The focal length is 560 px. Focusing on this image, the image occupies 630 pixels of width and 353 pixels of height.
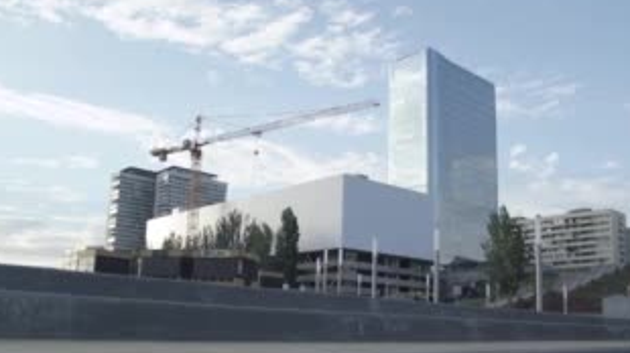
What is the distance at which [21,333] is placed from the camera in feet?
13.8

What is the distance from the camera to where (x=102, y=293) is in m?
6.49

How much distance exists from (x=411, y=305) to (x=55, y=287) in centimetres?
649

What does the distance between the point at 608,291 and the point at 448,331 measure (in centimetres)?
7847

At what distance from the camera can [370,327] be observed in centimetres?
711

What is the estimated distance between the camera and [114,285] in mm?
6545

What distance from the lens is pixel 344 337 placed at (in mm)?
6682

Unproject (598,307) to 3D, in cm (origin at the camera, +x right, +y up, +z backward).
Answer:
(2883, -1350, -5623)

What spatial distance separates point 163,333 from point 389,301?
5.77 meters

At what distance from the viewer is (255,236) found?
76.4 m

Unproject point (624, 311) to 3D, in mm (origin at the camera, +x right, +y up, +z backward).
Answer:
(10722, -4732, -19115)

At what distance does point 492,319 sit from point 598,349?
3145 millimetres

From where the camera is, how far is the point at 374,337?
7.03m

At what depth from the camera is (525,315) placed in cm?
1176

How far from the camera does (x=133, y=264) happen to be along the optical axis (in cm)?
3217

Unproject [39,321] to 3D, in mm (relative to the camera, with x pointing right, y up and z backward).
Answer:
(-2156, -1150, -4319)
